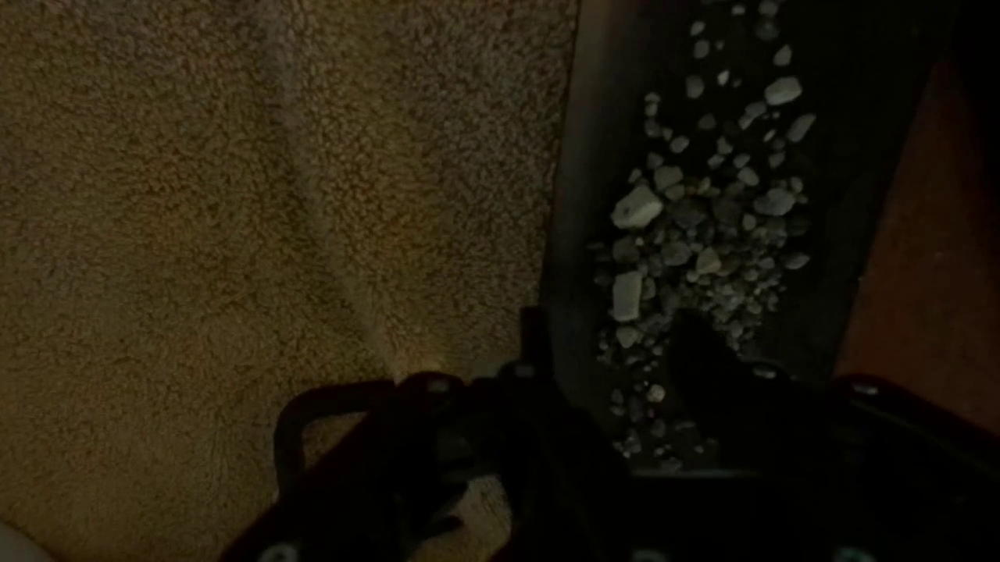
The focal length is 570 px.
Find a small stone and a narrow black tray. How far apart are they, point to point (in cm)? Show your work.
Small stone: pixel (783, 92), depth ≈ 16.9 cm
Narrow black tray: pixel (866, 41), depth ≈ 16.3 cm
Offset across the image ≈ 2.5 cm
Depth offset = 16.9 - 16.3 = 0.6 cm
Distance = √(offset across the image² + depth offset²) = √(2.5² + 0.6²) = 2.6 cm
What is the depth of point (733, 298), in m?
0.19
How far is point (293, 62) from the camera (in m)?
0.18
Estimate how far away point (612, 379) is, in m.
0.20
